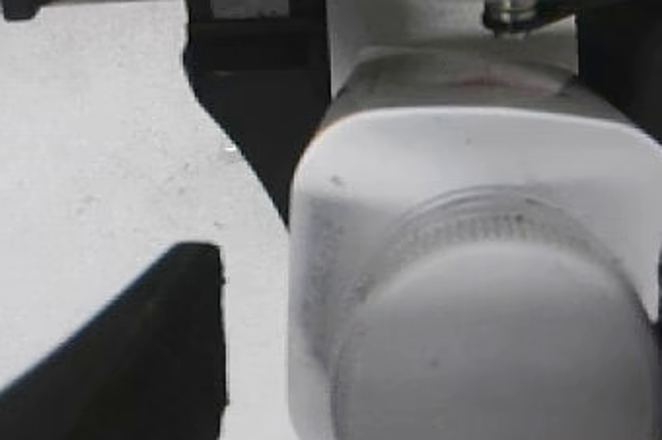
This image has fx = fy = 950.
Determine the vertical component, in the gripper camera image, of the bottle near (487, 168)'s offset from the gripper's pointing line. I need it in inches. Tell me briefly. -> Estimate: 0.5 inches up.
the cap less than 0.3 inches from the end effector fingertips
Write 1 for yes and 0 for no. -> 0
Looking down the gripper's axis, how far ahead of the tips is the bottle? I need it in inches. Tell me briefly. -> Roughly 0.5 inches ahead of the tips.
